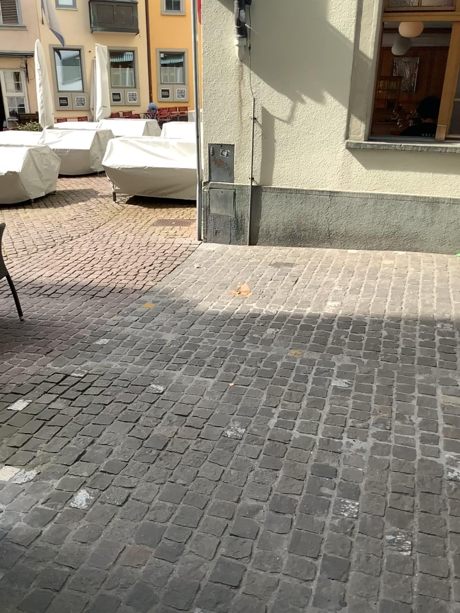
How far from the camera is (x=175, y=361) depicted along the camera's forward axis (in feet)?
11.0

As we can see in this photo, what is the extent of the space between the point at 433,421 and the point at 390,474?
0.52 m

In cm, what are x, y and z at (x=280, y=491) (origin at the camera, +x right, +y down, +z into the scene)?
(22, 82, 217)

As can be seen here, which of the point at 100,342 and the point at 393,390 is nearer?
the point at 393,390

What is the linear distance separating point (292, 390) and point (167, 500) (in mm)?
1114

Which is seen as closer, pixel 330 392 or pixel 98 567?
pixel 98 567

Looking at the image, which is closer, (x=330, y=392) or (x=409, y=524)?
(x=409, y=524)

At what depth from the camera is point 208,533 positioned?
6.36ft

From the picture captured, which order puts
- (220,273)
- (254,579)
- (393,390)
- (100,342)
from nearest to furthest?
(254,579) → (393,390) → (100,342) → (220,273)

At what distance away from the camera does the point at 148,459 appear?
237 cm

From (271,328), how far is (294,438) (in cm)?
136

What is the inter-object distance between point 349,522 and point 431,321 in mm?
2258

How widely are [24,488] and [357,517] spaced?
54.8 inches

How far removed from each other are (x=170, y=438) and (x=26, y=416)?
842 millimetres

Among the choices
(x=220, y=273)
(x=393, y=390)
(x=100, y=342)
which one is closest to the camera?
(x=393, y=390)

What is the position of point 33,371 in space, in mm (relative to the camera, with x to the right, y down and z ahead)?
(-1271, 464, 3307)

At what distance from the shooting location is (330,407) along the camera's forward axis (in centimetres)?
280

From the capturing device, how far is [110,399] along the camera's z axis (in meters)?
2.92

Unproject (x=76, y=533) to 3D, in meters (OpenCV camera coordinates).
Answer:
(-0.58, 0.89, 1.92)

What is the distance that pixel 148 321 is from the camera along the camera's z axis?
13.2ft

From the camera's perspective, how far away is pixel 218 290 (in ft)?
15.0

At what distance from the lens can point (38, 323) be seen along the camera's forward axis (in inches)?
161

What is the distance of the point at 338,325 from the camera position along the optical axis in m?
3.81
